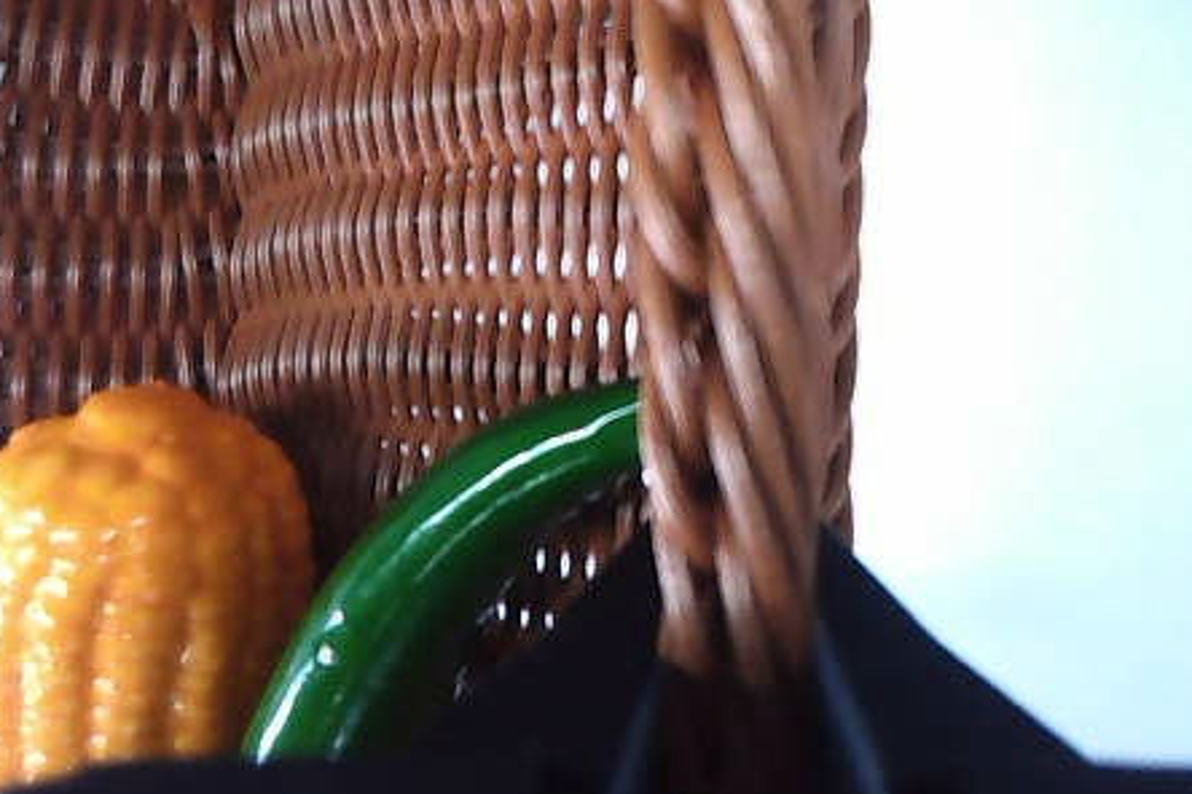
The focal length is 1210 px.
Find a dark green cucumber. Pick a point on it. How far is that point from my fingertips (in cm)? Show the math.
Where the fingertips would meet: at (742, 584), depth ≈ 12.3 cm
Dark green cucumber: at (430, 570), depth ≈ 14.9 cm
Forward = object depth − fingertip depth = 14.9 − 12.3 = 2.6 cm
Right of the fingertips ≈ -3.8 cm
Down from the fingertips ≈ 0.4 cm
Straight-line distance = √(forward² + right² + down²) = √(2.6² + (-3.8)² + 0.4²) = 4.6 cm
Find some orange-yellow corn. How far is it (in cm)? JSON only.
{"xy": [124, 580], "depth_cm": 17.3}
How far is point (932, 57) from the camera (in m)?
0.470
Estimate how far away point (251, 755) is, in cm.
14.8
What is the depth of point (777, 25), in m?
0.095
